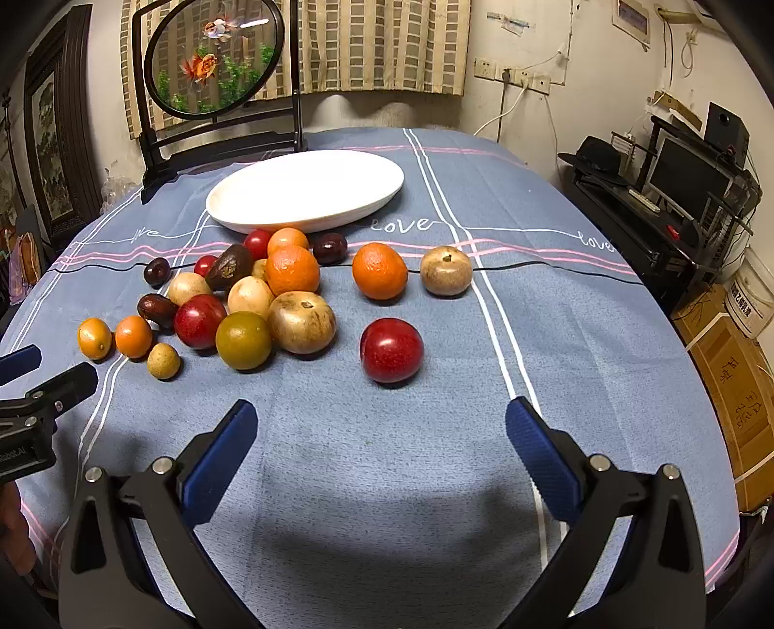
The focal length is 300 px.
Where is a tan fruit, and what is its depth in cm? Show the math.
Pixel: (445, 270)
Edges: (420, 271), (472, 271)
Size in pixels = 472 - 420 = 52 px
Physical size ≈ 4.1 cm
Distance from the camera = focal length × physical size / size in pixels = 300 × 4.1 / 52 = 23.7 cm
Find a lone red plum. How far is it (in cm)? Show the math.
Pixel: (392, 350)
Edges: (391, 318), (391, 384)
Size in pixels = 384 - 318 = 66 px
Physical size ≈ 3.8 cm
Distance from the camera = focal length × physical size / size in pixels = 300 × 3.8 / 66 = 17.3 cm
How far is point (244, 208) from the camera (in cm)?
33.8
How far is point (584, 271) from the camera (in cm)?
24.5
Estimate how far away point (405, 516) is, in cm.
12.2
